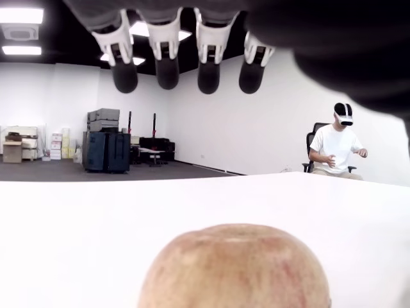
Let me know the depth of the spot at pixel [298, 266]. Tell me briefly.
The depth of the spot at pixel [298, 266] is 7.6 cm.

